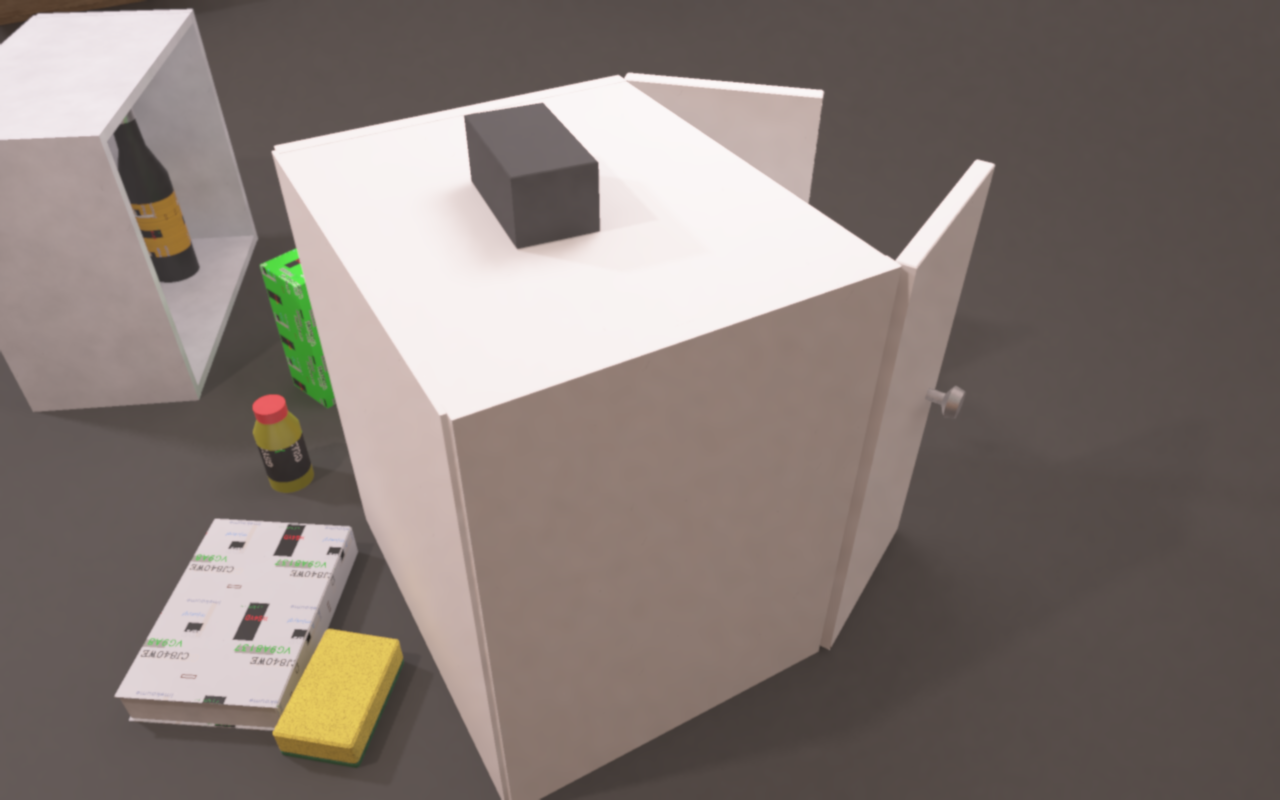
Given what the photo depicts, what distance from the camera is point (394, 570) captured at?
0.864 m

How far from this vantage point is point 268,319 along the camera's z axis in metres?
1.205

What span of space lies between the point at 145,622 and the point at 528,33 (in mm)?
1574

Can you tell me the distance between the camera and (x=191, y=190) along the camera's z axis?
129.1cm

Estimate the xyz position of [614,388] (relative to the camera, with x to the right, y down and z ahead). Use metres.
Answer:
(-0.014, -0.006, 0.505)

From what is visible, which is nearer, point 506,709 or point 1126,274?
point 506,709

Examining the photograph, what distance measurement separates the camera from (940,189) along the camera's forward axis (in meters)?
1.498

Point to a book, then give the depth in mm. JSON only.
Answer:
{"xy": [240, 625], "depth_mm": 797}

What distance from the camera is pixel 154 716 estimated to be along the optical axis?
0.763 metres

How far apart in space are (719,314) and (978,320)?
0.792m

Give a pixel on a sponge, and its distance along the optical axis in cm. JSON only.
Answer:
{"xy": [340, 698], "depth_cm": 74.8}

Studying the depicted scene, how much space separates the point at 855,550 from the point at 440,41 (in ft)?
5.383

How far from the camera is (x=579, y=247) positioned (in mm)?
588

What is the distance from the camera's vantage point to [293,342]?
1.041 m

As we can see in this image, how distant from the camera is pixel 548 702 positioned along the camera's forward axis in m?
0.648

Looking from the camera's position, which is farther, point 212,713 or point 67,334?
point 67,334

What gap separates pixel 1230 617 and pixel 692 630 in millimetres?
525

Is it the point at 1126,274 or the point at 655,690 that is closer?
the point at 655,690

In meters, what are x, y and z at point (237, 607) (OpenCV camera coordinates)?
(-0.347, 0.179, 0.812)
